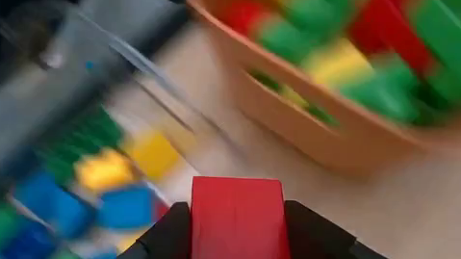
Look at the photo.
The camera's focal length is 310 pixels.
the depth at the chunky yellow block seen at (150,150)?
~245 mm
how far away is the small red block seen at (241,257) from the camera in this shot
~87 mm
How wide do my fingers need to spread to hold the chunky yellow block seen at (150,150)?
~31 mm
Based on this photo, what's the distance between the small red block seen at (241,257) and the chunky yellow block seen at (150,150)?
~171 mm
